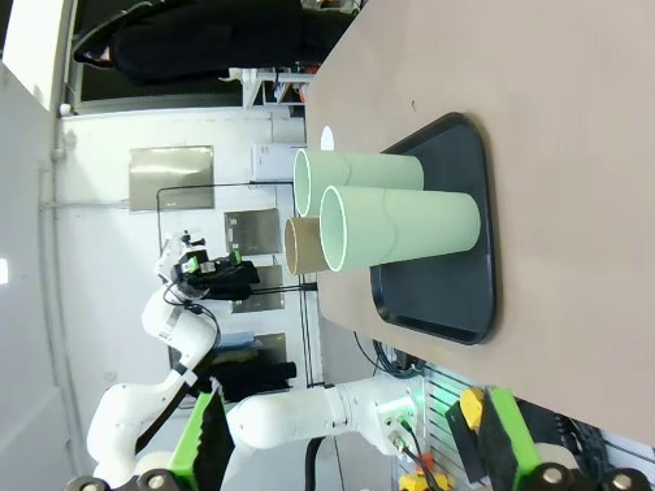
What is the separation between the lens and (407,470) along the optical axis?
3.307 feet

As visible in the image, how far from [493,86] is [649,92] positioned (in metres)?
0.196

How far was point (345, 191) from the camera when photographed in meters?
0.454

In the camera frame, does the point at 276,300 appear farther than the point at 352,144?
Yes

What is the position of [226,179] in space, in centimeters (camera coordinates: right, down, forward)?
(-92.9, -60.8, 426.8)

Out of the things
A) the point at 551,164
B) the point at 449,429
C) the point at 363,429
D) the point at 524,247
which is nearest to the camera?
the point at 551,164

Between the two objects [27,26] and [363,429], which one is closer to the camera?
[363,429]

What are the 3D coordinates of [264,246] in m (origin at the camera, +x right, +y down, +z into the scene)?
(-0.578, 0.004, 4.308)

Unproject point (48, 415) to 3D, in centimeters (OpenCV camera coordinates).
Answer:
(-239.9, 140.5, 336.4)

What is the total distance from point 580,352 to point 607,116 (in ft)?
0.641

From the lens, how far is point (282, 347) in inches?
168.54

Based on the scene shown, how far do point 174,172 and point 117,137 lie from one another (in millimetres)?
665

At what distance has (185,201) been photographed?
4175 millimetres

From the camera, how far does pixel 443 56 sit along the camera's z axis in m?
0.529

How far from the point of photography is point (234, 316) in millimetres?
4189

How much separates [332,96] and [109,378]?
3.913 metres

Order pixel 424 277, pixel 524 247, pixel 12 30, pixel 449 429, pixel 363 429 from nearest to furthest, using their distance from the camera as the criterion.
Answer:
pixel 524 247 → pixel 424 277 → pixel 449 429 → pixel 363 429 → pixel 12 30

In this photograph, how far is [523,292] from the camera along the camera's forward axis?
0.428 m

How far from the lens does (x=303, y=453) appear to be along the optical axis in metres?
4.186

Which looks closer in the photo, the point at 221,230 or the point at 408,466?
the point at 408,466

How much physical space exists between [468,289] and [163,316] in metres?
0.745

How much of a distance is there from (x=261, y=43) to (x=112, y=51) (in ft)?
2.610

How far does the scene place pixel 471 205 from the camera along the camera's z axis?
49.1 centimetres
